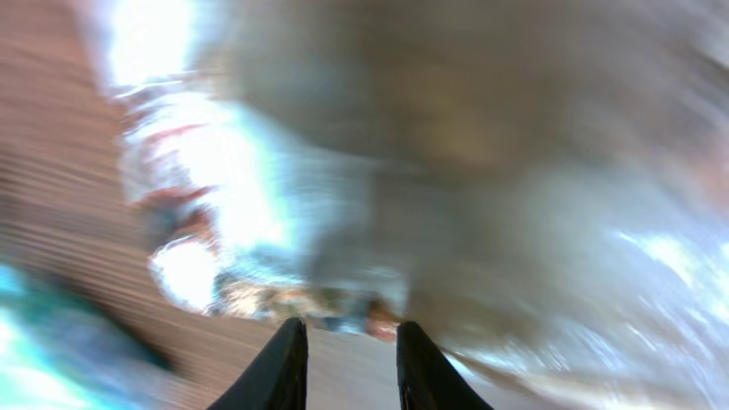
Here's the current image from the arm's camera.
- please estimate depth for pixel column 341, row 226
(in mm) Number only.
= 109
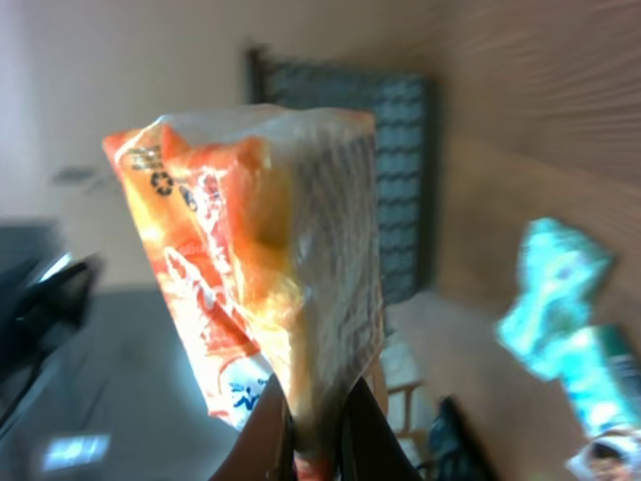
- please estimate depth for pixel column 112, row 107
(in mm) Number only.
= 852
